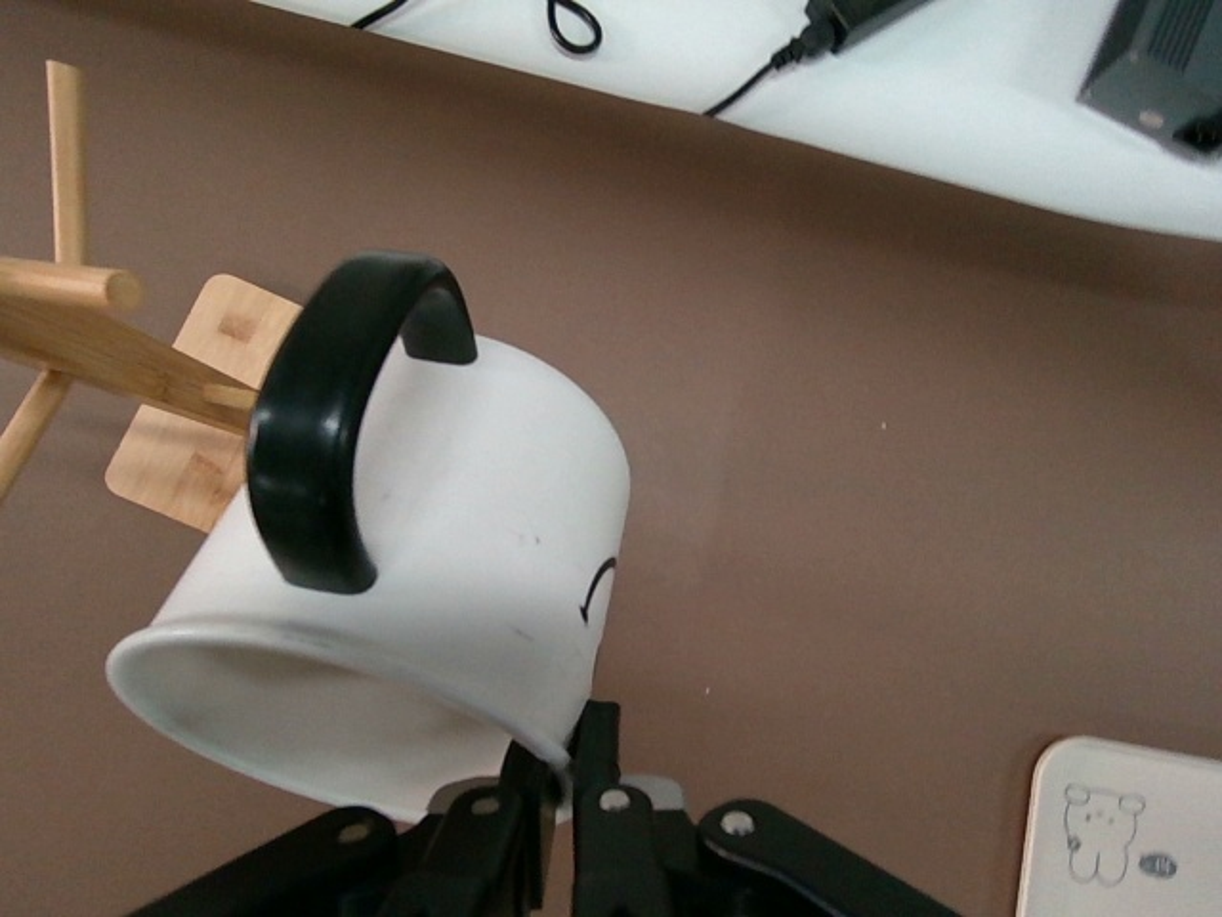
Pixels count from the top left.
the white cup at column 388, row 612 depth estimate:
12.7 centimetres
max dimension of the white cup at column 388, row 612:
11.8 centimetres
